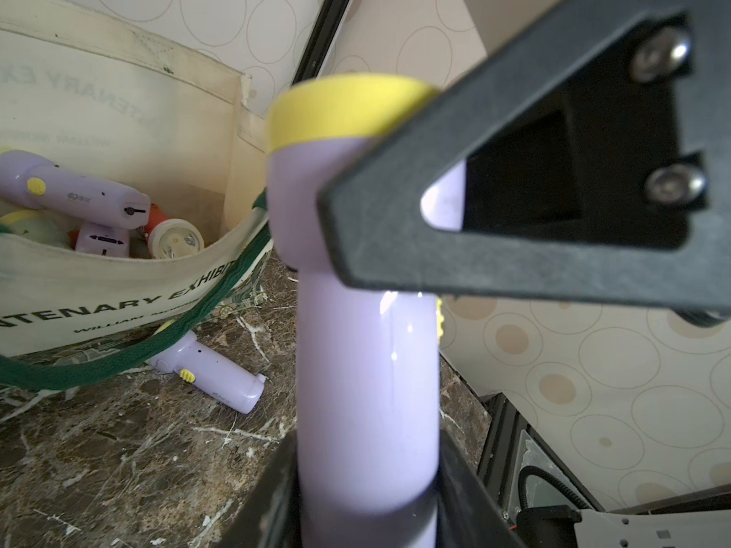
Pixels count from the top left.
The along-axis distance from the fingertips to the green handle seen at x=72, y=375 works out to 8.3 cm.
Seen from the wrist camera, the green handle seen at x=72, y=375 is offset from the fingertips by 18.3 cm left.
